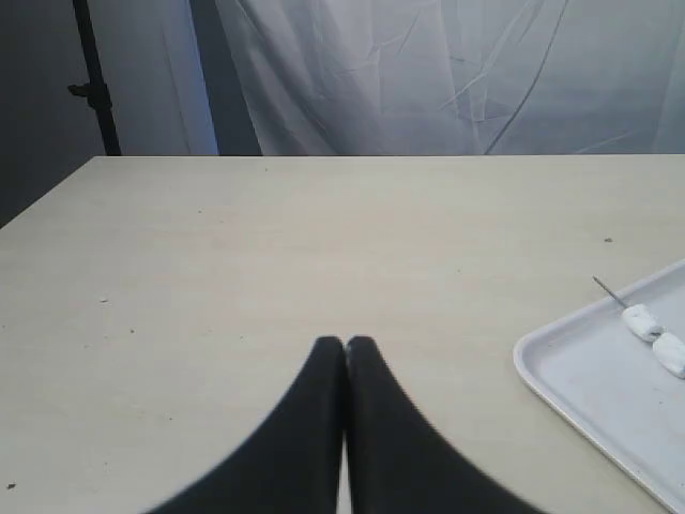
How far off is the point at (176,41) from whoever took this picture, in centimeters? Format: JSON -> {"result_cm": 84.1}
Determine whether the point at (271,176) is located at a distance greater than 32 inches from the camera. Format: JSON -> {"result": false}
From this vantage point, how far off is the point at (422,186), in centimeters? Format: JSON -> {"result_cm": 59.8}
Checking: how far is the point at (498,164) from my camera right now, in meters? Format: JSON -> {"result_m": 0.641}
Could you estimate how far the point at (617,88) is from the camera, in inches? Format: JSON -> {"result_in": 28.8}
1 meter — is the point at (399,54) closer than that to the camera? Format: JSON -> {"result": true}
